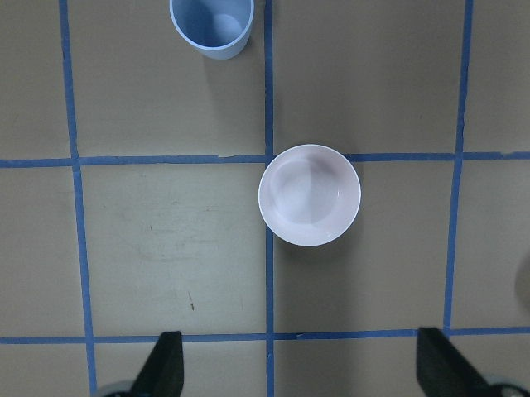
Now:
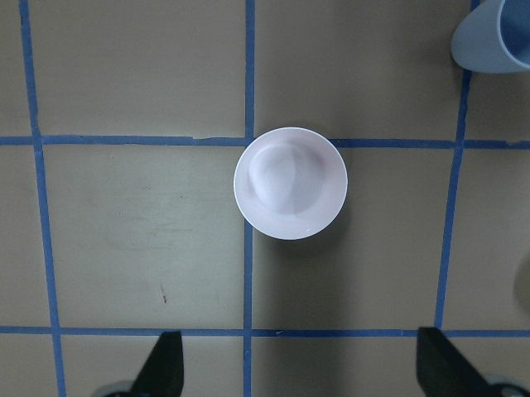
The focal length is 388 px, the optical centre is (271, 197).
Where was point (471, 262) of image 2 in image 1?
[475, 264]
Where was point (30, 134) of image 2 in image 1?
[69, 156]
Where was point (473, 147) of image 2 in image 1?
[471, 159]
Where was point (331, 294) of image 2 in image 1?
[347, 298]
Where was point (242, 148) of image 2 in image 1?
[263, 164]
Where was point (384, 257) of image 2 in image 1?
[395, 261]
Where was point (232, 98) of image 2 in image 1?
[253, 120]
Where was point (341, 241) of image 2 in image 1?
[355, 247]
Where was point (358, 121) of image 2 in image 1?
[367, 137]
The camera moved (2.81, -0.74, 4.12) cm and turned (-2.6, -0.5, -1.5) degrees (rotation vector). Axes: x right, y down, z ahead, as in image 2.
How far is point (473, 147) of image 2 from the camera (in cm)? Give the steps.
Same point in image 1: (471, 159)
Lens distortion: small
With the camera's turn undone = (471, 159) rotated by (2.6, 0.5, 1.5) degrees = (478, 146)
Shift in x = 478 − 473 = 5 px, too small to triangulate
Depth ≈ 43.6 cm
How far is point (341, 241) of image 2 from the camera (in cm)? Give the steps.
Same point in image 1: (355, 247)
Lens distortion: small
With the camera's turn undone = (355, 247) rotated by (2.6, 0.5, 1.5) degrees = (357, 231)
Shift in x = 357 − 341 = 16 px
Pixels from centre = 357 − 271 = 86 px
Depth = (focal length × move right − pixels from centre × move ahead) ÷ shift = (388 × 2.81 − 86 × 4.12) ÷ 16 = (1090.28 − 354.32) ÷ 16 = 735.96 ÷ 16 = 46.0 cm
